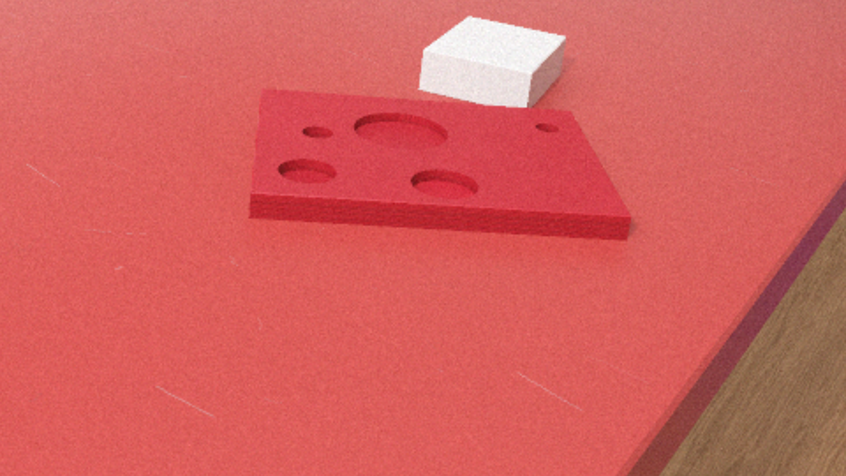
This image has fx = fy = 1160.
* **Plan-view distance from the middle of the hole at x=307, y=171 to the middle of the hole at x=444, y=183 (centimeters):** 5.9
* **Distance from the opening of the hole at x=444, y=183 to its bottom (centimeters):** 0.6
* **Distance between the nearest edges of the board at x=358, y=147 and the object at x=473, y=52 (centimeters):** 1.9
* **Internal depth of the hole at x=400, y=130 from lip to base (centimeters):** 0.5
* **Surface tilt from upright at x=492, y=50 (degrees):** 90
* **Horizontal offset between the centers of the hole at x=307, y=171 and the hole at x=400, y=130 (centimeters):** 6.9
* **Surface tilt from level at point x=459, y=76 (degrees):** 90
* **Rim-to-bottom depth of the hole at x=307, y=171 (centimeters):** 0.5
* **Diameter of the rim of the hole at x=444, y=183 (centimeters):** 2.9
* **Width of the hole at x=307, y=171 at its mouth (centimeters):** 2.5
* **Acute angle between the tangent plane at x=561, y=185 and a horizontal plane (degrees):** 0
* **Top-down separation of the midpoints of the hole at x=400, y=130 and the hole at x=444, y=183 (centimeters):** 5.9
